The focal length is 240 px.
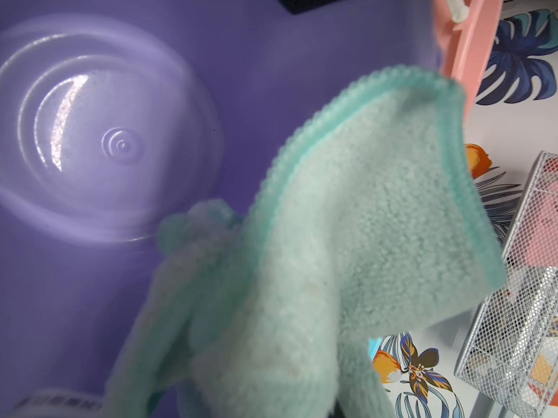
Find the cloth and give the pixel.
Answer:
(347, 237)

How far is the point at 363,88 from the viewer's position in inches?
2.14

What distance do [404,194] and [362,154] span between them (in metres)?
0.016

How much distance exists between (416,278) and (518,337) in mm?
519

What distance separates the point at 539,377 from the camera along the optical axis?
371mm

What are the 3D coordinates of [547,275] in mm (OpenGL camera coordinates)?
(442, -102, -377)

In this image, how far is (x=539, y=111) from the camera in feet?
1.622

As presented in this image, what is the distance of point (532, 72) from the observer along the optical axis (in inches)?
20.32

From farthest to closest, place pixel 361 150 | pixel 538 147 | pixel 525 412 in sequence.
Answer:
pixel 538 147
pixel 525 412
pixel 361 150

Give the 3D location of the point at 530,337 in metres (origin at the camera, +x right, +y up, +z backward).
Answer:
(0.418, -0.199, -0.383)

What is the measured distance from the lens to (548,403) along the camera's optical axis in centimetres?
34.4

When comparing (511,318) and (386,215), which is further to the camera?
(511,318)

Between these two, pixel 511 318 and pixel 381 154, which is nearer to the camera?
pixel 381 154

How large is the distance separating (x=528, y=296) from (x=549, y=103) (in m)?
0.396

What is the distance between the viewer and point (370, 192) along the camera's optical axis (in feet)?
0.213

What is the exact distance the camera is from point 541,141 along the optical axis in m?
0.483

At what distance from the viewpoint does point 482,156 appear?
1.790ft

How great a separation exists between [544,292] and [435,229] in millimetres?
522
